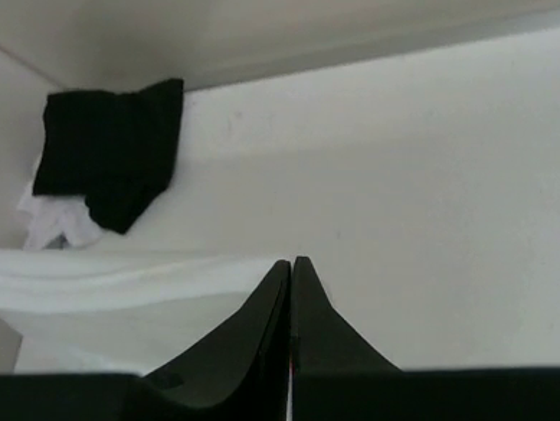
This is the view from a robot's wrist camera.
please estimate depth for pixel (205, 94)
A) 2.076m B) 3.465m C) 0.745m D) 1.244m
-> C)
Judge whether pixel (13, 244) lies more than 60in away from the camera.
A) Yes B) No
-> B)
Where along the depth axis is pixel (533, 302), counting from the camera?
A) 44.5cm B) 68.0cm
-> A)
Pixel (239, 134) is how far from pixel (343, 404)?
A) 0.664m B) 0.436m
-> A)
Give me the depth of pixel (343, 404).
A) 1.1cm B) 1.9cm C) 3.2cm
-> C)
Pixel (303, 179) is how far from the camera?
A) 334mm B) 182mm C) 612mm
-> C)
